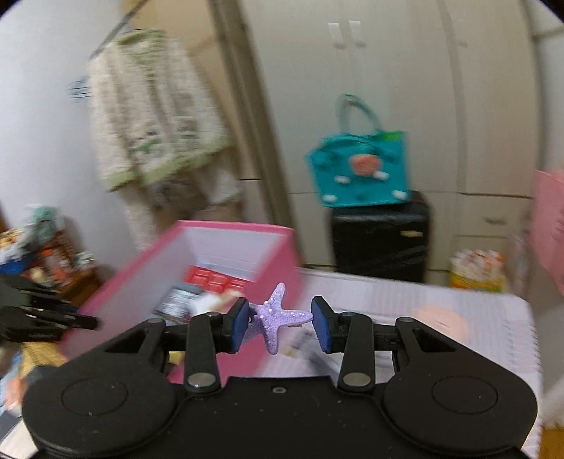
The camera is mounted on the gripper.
Which is farther from the spot the photo was taken from, point (76, 180) or the pink box located at (148, 279)? Tell me briefly.
Answer:
Point (76, 180), by depth.
distance from camera to the purple starfish located at (277, 318)? Tell me briefly.
Answer:
Close to 14.1 centimeters.
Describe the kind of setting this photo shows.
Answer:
An indoor room with light-coloured cabinets
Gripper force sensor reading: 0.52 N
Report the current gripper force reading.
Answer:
The gripper force sensor reads 0.52 N.
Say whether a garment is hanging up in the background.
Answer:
Yes, on the left
If you measured from the camera, how much farther would point (67, 153) be than point (358, 294)? Tell me briefly.
Answer:
68.7 centimeters, approximately.
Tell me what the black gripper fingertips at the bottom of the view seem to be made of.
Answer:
They seem to be made of black plastic or rubber.
